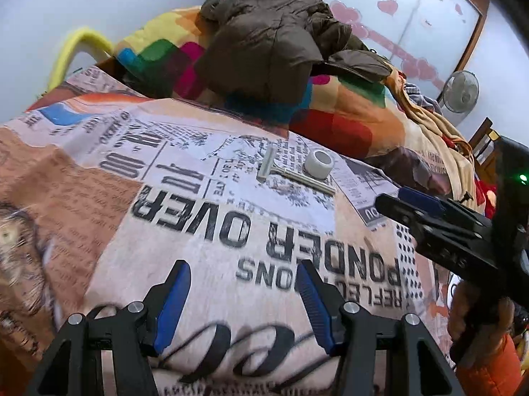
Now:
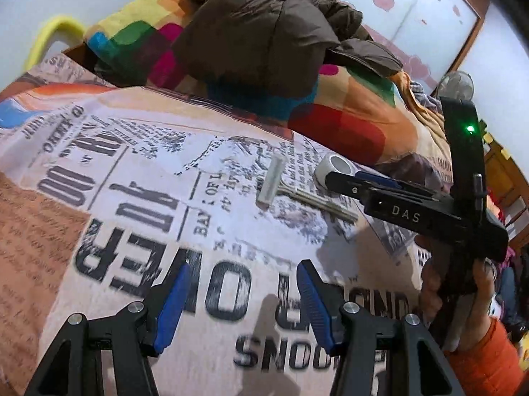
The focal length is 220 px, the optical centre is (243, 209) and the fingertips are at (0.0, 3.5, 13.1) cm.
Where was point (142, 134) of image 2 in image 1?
[176, 133]
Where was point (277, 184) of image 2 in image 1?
[270, 166]
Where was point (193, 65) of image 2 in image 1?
[212, 83]
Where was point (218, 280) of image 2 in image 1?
[228, 221]
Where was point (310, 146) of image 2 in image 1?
[301, 142]
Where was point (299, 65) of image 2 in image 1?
[290, 81]
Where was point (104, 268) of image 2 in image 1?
[153, 213]
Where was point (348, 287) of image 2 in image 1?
[324, 238]
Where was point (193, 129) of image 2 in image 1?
[213, 130]
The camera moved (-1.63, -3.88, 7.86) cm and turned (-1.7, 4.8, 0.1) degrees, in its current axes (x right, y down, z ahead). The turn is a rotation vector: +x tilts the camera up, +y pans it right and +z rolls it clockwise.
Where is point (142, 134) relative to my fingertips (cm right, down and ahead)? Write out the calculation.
Match in image 1: (176, 133)
Lens distortion: too large to triangulate
Depth by eye ≈ 18.7 cm
Right of the camera ≈ -9.8 cm
Down from the camera ≈ -7.2 cm
Offset = (right, down, depth) - fingertips = (-9.8, -7.2, 18.7) - (0.0, 3.5, 13.1) = (-9.8, -10.7, 5.6) cm
Between the fingers? no
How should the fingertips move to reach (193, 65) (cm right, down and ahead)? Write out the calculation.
Match in image 1: (212, 83)
Lens distortion: too large to triangulate
Depth by eye ≈ 25.0 cm
Right of the camera ≈ -6.9 cm
Down from the camera ≈ -19.8 cm
Offset = (right, down, depth) - fingertips = (-6.9, -19.8, 25.0) - (0.0, 3.5, 13.1) = (-6.9, -23.3, 11.9) cm
Between the fingers? no
